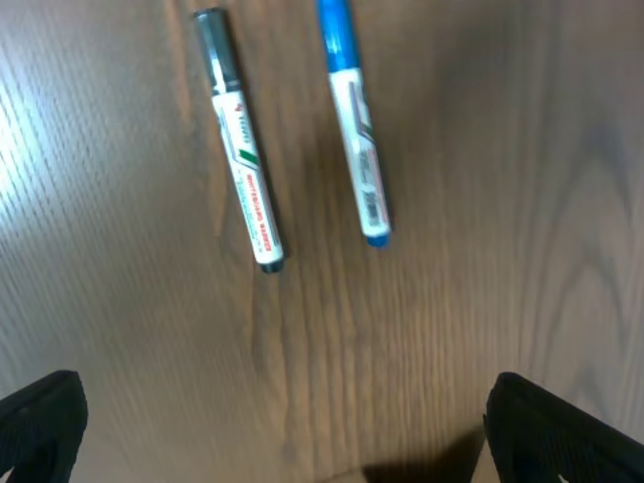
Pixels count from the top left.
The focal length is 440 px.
1. Along the gripper's forward direction, how far do the fingertips have left to the blue-capped marker at (334, 19)? Answer in cm.
17.1 centimetres
2. How far is the blue-capped marker at (334, 19) laterally from where the fingertips are? Answer in cm.
right: 2.6 centimetres
3. I'd like to know the vertical offset, gripper frame, from my fingers' line to the blue-capped marker at (334, 19). Answer in cm.
up: 7.7 centimetres
